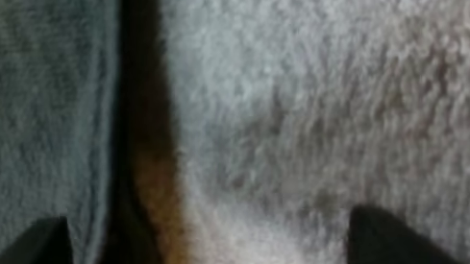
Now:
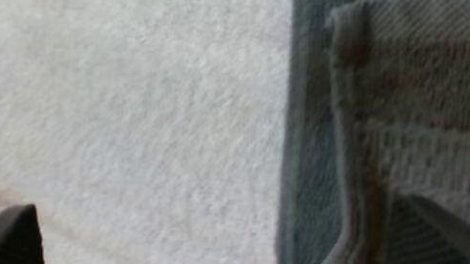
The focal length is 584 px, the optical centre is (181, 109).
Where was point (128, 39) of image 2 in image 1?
out of view
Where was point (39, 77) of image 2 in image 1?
out of view
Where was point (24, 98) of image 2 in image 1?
out of view
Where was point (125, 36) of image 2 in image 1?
out of view
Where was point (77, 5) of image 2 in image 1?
out of view
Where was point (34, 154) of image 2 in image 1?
out of view
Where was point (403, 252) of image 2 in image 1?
on the gripper
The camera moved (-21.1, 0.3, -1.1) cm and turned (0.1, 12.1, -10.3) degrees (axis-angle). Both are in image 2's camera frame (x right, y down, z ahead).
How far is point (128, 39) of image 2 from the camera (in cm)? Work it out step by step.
In image 1: out of view, so can't triangulate
Depth ≈ 28.9 cm
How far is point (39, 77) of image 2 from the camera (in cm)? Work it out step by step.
In image 1: out of view, so can't triangulate
Depth ≈ 32.7 cm
